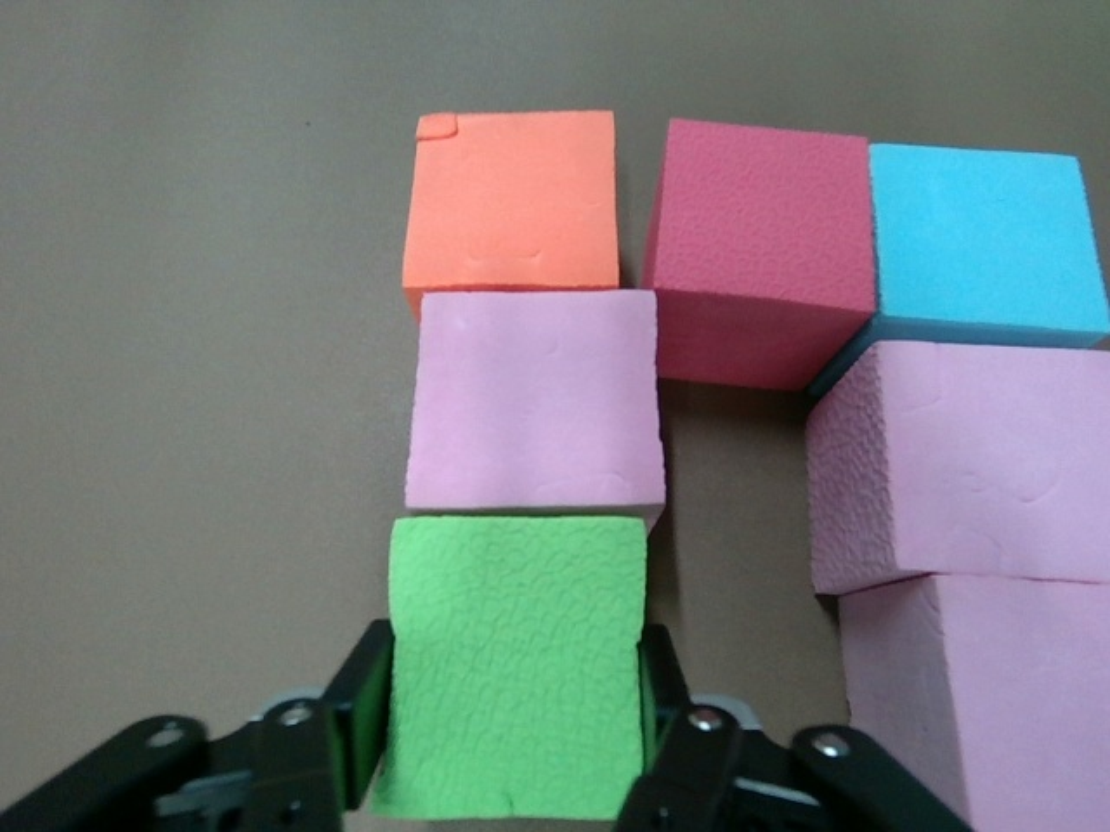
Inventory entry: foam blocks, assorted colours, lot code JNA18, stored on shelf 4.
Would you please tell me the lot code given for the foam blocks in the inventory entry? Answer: The lot code for the foam blocks is JNA18.
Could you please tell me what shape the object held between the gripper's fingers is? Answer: It is shaped like a cube.
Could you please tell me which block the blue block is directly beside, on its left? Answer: The blue block is right next to a dark pink block on its left.
Planning a pinch grasp on the pink block at (533, 397): how wide is it? Reply in plain English. Answer: The breadth of the pink block at (533, 397) is about 6.1cm.
Okay, the pink block at (533, 397) versus the green block at (512, 666): which one's closer to the camera? Reply in plain English. Answer: Between the pink block at (533, 397) and the green block at (512, 666), the lens is nearest to the green block.
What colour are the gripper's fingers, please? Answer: Mostly black
